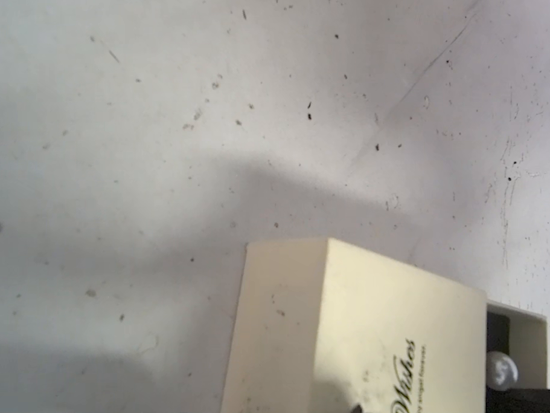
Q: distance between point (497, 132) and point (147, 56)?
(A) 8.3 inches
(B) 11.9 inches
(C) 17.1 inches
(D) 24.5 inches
A
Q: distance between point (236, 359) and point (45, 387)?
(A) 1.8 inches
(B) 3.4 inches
A
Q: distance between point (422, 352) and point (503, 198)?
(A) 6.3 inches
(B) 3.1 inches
A
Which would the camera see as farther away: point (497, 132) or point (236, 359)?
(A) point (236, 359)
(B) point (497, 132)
B
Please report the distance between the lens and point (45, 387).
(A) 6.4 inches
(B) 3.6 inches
B
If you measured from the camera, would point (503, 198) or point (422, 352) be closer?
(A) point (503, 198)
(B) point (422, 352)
B
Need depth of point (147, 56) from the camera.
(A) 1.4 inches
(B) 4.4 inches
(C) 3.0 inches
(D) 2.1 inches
B
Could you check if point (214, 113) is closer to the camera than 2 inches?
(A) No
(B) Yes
A
